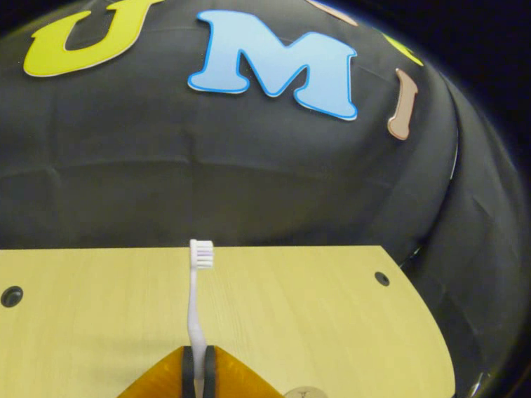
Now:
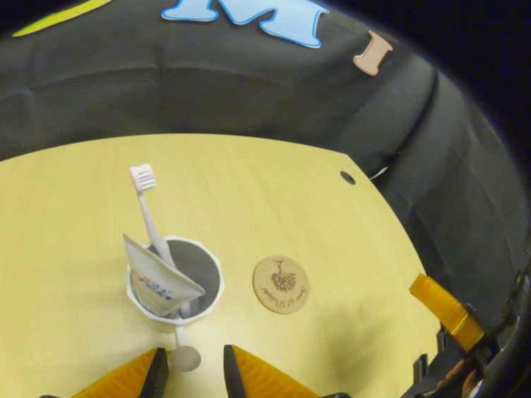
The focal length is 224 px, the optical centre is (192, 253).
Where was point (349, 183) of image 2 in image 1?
[383, 285]
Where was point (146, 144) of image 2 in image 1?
[173, 258]
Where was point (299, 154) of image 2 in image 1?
[336, 259]
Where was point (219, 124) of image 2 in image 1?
[253, 229]
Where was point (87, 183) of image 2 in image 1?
[107, 303]
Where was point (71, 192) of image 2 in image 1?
[90, 311]
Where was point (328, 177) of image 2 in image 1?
[361, 280]
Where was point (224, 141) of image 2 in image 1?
[256, 253]
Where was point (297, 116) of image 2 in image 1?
[334, 211]
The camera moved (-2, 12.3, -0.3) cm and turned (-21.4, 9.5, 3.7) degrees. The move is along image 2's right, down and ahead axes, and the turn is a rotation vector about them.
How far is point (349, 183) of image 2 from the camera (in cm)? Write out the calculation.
In image 1: (383, 285)
Lens distortion: too large to triangulate
Depth by eye: about 50.6 cm
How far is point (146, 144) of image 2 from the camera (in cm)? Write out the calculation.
In image 1: (173, 258)
Lens distortion: too large to triangulate
Depth by eye: about 44.6 cm
